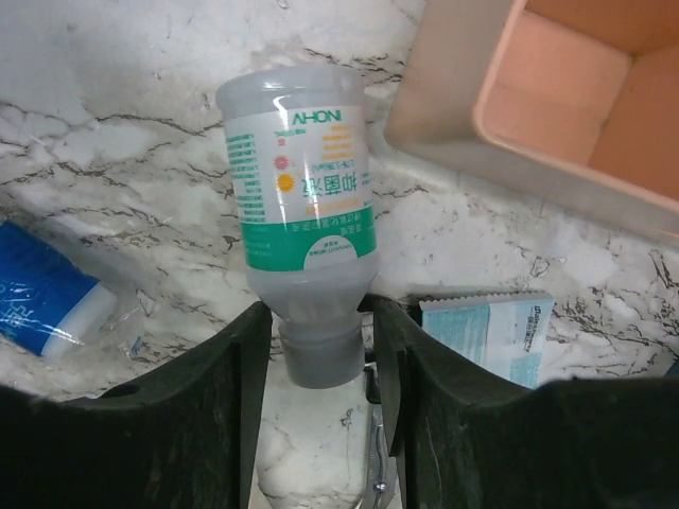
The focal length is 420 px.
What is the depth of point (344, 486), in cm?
19.3
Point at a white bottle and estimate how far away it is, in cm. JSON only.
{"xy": [293, 119], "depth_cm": 11.1}
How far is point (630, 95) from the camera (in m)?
0.151
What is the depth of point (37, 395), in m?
0.170
